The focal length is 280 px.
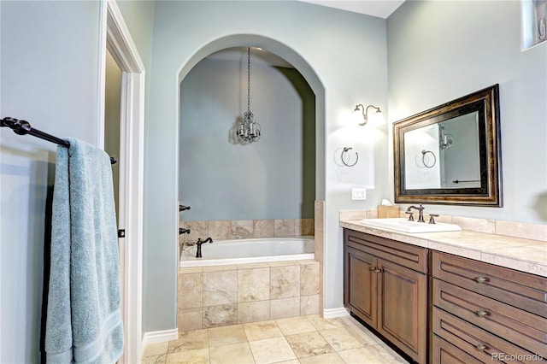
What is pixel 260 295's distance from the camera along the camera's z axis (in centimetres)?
247

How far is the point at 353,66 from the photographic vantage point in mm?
2711

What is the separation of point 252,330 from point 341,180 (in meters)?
1.51

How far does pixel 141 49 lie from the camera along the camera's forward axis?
194 cm

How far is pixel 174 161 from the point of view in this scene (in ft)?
7.32

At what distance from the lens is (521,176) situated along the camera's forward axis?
1.68 m

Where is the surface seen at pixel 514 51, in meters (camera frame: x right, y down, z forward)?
(1.48, -0.80, 1.72)

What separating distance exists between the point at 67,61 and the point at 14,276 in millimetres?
644

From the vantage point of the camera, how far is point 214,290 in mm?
2361

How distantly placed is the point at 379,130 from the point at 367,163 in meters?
0.36

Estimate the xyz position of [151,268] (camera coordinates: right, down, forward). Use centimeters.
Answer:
(-94, 67, 217)

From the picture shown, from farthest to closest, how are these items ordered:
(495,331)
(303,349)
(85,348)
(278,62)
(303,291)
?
1. (278,62)
2. (303,291)
3. (303,349)
4. (495,331)
5. (85,348)

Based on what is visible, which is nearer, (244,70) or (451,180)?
(451,180)

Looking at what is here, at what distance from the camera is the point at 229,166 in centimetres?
359

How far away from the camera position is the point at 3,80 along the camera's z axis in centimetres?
59

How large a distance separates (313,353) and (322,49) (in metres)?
2.55

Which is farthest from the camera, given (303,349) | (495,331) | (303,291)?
(303,291)

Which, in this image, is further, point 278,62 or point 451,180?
point 278,62

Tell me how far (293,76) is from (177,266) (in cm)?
284

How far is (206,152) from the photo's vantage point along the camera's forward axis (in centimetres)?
352

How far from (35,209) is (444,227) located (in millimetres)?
2194

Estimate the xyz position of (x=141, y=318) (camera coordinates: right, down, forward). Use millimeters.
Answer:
(-938, 969, 1995)

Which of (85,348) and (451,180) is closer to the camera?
(85,348)
